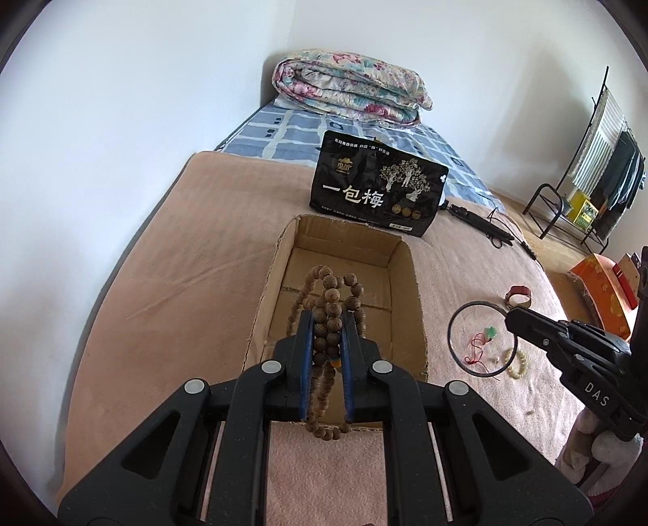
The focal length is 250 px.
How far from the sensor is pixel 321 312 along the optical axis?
0.385 feet

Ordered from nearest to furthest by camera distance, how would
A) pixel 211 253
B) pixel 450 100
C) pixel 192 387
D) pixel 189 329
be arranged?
pixel 192 387, pixel 189 329, pixel 211 253, pixel 450 100

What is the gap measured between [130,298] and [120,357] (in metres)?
0.084

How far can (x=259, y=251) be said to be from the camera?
0.365 m

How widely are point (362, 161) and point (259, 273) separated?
9.94 inches

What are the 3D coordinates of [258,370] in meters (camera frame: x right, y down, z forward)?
(-0.022, 0.038, 0.075)

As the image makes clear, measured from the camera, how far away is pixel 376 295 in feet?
1.133

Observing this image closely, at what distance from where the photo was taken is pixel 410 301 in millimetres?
297

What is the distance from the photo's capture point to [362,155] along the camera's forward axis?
0.401 m

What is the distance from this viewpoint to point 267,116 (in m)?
0.883

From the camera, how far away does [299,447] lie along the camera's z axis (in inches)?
7.80

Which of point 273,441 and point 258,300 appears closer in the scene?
point 273,441

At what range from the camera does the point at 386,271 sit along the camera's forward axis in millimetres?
382

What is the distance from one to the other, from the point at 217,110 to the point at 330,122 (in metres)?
0.512

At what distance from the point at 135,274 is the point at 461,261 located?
57.4 centimetres

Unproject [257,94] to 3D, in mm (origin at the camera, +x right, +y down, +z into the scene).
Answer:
(-290, -691, 887)

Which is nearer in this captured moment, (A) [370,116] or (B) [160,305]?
(B) [160,305]

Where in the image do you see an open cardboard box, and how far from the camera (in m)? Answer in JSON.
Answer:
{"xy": [405, 283], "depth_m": 0.322}
